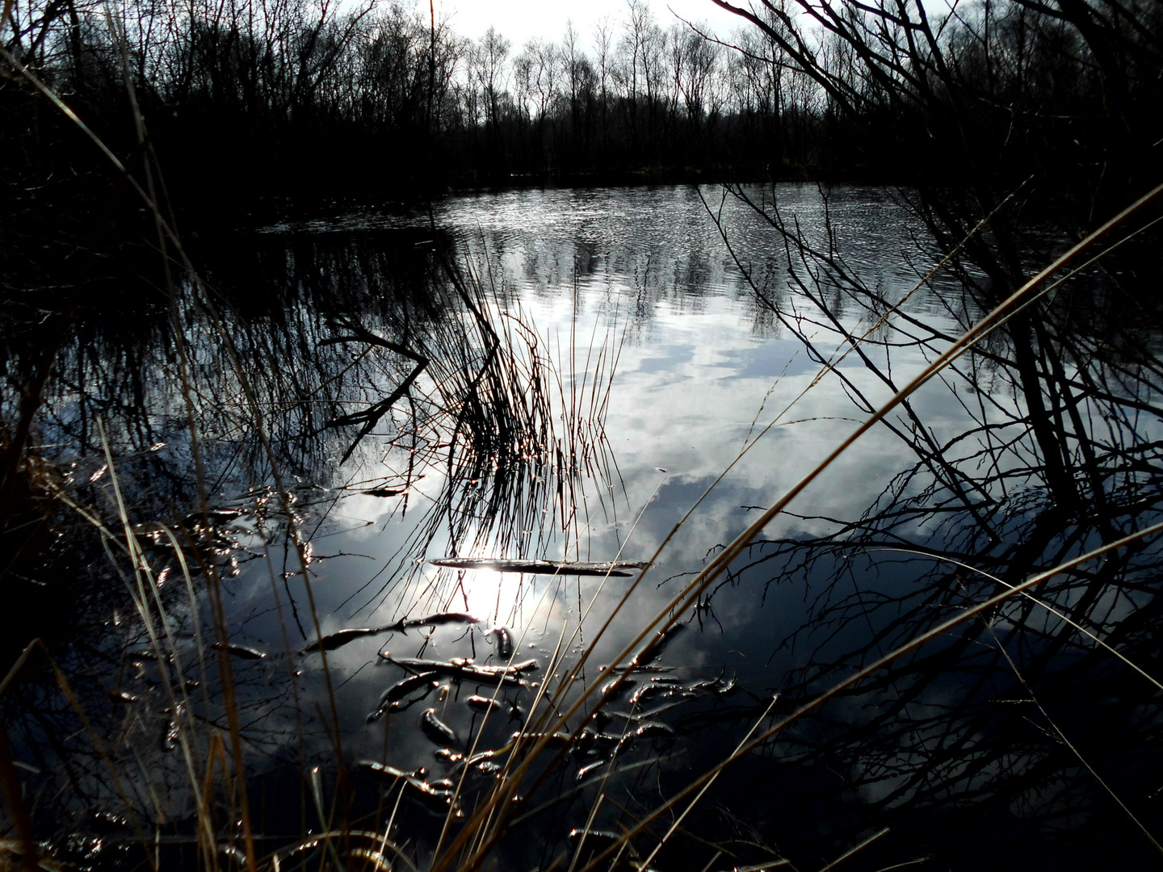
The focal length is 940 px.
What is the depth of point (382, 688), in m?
2.557
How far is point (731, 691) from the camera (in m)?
2.543
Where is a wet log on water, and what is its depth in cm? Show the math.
Location: (539, 567)
Edge pixels: (428, 562), (642, 568)
Apparent span = √((642 - 428)² + (568 - 562)²) = 214 px
Physical span ≈ 72.0 cm
Distance from the camera = focal length · physical span / apparent span = 940 · 72.0 / 214 = 316.3 cm
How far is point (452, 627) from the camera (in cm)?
281.6
